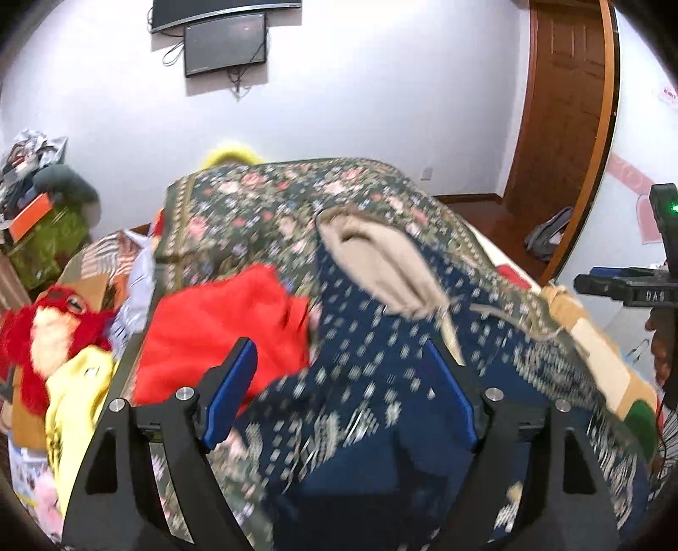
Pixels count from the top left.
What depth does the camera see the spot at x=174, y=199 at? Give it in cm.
It's 48.0 cm away.
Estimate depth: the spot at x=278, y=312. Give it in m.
Roughly 0.296 m from the viewpoint.
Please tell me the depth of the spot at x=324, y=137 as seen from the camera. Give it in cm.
Depth: 131.0 cm.
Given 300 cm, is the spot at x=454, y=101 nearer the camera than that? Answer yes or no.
Yes
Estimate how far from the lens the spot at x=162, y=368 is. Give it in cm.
The camera is 22.6 cm from the spot at x=162, y=368.
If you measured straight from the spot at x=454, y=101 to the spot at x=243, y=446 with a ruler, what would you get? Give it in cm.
196.7 cm
